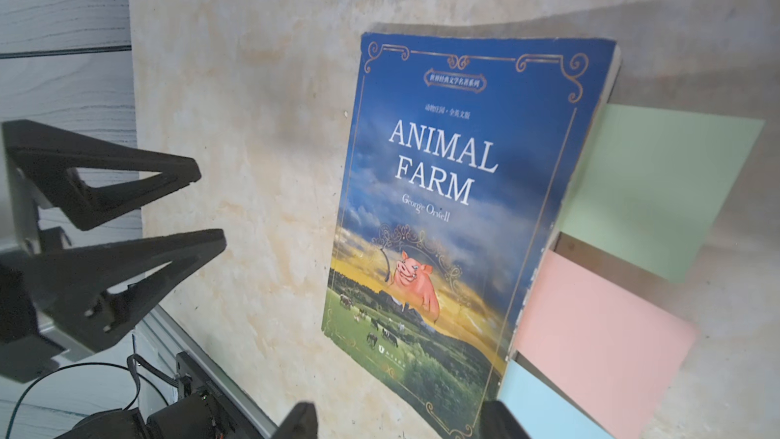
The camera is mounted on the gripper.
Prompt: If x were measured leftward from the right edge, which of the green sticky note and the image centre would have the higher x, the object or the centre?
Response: the centre

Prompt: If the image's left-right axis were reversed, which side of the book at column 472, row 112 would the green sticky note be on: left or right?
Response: left

